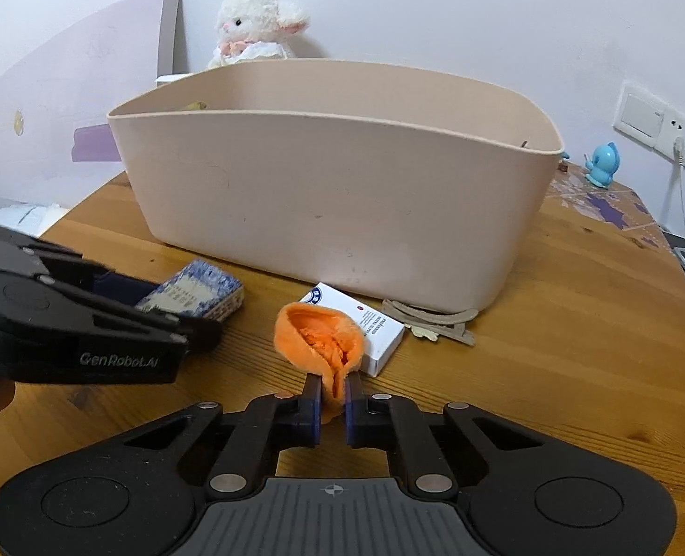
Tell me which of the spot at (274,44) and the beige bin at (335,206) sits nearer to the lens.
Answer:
the beige bin at (335,206)
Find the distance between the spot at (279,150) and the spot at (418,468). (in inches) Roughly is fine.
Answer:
6 in
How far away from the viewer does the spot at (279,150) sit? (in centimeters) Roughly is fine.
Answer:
17 cm
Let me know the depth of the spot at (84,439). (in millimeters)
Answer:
141 mm
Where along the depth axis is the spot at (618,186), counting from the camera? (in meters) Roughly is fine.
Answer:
0.43 m
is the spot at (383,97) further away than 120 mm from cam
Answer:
yes
